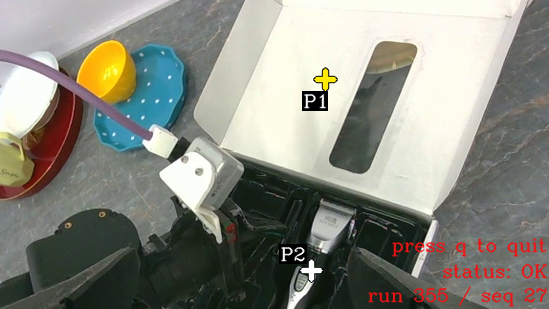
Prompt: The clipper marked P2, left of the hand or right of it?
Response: right

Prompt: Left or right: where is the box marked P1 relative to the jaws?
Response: right

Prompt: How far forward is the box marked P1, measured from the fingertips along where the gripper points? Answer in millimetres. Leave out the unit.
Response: 304

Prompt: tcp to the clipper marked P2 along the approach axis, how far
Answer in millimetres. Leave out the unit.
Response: 119

